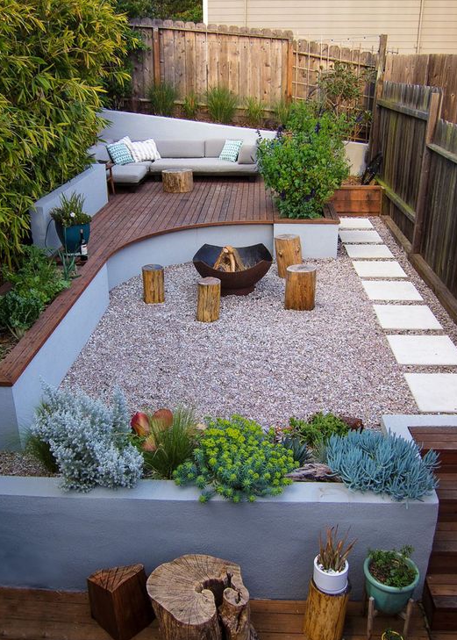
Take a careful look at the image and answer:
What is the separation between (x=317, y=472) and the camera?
3081 millimetres

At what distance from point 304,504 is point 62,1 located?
4.78 m

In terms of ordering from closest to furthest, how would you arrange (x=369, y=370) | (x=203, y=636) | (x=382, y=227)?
(x=203, y=636)
(x=369, y=370)
(x=382, y=227)

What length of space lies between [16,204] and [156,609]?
3778 millimetres

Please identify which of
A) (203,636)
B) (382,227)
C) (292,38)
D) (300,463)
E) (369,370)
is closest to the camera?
(203,636)

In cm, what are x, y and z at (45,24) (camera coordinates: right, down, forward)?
(-158, -255, 560)

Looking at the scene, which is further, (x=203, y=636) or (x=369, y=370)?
(x=369, y=370)

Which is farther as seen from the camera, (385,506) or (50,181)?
(50,181)

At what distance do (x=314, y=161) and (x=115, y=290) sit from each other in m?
2.59

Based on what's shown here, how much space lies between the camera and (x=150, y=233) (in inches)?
274

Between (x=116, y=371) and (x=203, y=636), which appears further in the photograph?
(x=116, y=371)

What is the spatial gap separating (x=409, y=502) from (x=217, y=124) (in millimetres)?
9268

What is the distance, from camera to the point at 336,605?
2.70 m

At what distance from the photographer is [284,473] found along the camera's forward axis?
117 inches

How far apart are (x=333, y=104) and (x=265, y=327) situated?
6.80m

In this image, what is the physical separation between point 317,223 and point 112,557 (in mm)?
4992

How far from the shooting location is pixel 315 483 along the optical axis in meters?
2.99

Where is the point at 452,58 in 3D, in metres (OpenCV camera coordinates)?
(2.75, -3.21, 7.94)

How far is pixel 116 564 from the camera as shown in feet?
10.00

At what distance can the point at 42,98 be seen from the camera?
5.34 m

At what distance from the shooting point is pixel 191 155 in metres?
10.4

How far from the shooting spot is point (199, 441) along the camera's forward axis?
3.17 metres

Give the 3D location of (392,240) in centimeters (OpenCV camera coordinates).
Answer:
(207, -99, 810)
